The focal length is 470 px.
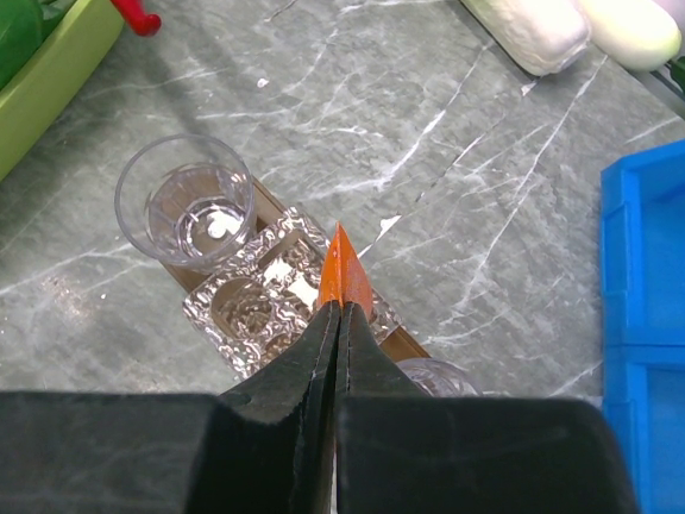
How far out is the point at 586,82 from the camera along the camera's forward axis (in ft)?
1.468

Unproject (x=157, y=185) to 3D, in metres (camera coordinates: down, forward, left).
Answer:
(-0.049, 0.320, 0.125)

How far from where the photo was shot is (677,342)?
0.312 m

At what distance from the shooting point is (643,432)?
0.325m

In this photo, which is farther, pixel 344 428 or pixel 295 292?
pixel 295 292

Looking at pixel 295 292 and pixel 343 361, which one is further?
pixel 295 292

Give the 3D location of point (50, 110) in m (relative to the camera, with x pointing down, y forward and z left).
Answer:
(-0.122, 0.394, 0.243)

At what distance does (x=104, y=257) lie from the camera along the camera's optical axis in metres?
0.396

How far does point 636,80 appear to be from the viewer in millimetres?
450

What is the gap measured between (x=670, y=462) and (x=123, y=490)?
469 mm

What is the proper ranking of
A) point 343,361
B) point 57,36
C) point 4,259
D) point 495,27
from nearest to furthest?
point 343,361 < point 57,36 < point 4,259 < point 495,27

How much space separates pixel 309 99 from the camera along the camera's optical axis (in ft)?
1.423

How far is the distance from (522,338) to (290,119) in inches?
11.10

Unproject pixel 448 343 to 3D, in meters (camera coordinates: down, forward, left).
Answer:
(0.072, 0.390, -0.089)

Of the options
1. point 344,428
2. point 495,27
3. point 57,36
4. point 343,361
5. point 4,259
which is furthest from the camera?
point 495,27

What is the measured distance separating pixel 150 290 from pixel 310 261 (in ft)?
0.571

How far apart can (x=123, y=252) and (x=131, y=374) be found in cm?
10.0

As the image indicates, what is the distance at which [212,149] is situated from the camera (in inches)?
12.09

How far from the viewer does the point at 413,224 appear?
41.1 centimetres

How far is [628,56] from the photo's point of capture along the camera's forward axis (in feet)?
1.444

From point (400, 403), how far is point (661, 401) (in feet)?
1.480

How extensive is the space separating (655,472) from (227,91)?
1.617ft

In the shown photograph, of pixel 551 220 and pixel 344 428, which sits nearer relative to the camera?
pixel 344 428
